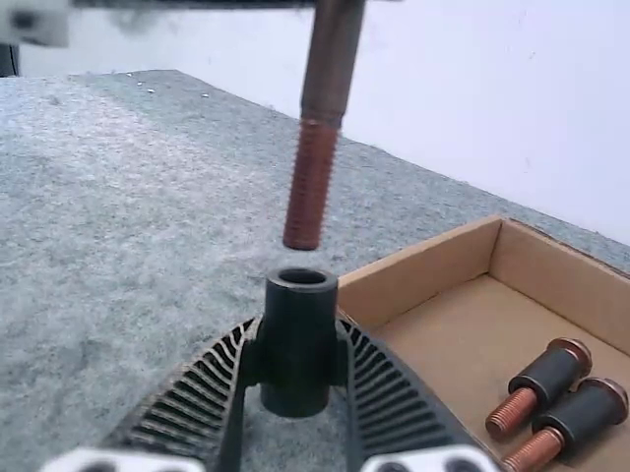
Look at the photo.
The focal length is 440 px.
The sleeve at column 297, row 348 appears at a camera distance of 112 mm.
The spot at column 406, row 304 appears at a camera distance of 237 mm.
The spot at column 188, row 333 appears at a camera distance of 201 mm.
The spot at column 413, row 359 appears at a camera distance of 212 mm.
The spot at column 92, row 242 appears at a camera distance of 249 mm.
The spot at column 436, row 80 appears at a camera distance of 438 mm.
